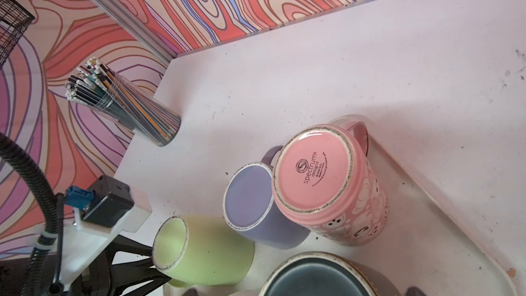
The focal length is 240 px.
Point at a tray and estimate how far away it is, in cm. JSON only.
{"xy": [428, 253], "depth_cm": 23.9}
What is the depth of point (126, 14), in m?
0.668
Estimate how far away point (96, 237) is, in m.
0.212
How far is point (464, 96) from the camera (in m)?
0.284
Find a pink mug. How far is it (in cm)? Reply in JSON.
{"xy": [329, 194], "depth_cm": 18.6}
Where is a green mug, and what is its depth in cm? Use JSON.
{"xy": [202, 253], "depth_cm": 26.9}
